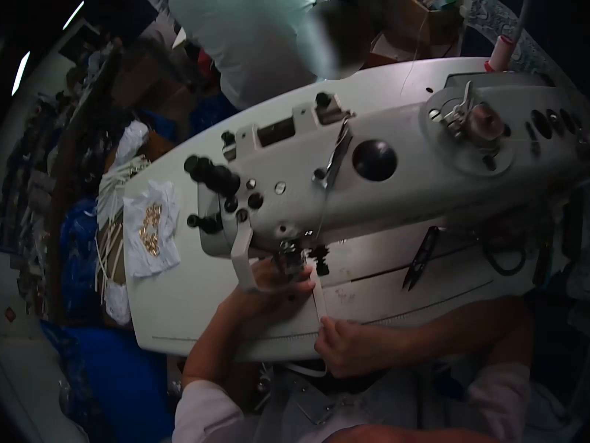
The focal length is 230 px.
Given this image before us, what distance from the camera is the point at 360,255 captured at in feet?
1.104

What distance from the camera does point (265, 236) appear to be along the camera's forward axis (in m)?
0.153

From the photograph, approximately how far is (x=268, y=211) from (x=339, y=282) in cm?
23.4

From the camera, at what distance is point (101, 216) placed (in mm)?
885

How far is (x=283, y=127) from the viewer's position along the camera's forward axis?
0.567 ft

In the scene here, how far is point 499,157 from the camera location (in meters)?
0.102

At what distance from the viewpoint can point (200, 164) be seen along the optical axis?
0.420ft

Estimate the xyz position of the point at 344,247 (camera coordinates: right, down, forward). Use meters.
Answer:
(0.077, 0.041, 0.344)

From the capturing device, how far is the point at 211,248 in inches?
6.54

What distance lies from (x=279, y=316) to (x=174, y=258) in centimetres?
27.1

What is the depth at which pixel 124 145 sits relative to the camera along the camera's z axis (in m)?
0.840

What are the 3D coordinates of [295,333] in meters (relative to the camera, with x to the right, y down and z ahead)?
(0.001, 0.185, 0.343)

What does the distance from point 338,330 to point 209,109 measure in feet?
4.597

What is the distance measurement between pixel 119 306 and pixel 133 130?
0.827 metres

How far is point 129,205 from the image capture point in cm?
47.1

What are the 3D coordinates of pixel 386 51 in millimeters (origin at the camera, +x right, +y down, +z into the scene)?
(477, -898, 867)
